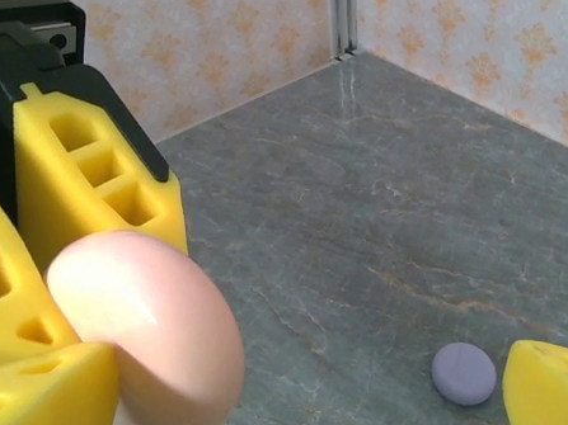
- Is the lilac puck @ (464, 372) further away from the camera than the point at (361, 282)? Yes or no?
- no
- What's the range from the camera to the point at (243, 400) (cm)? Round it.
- The point at (243, 400) lies at roughly 42 centimeters from the camera.
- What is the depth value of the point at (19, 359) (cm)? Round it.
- The camera sees the point at (19, 359) at a depth of 9 centimeters.
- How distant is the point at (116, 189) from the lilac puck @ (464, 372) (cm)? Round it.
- The distance of the lilac puck @ (464, 372) from the point at (116, 189) is about 35 centimeters.
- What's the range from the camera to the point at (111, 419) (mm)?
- Looking through the camera, the point at (111, 419) is about 96 millimeters away.
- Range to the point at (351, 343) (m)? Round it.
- Along the camera's viewing axis, the point at (351, 343) is 0.44 meters out.
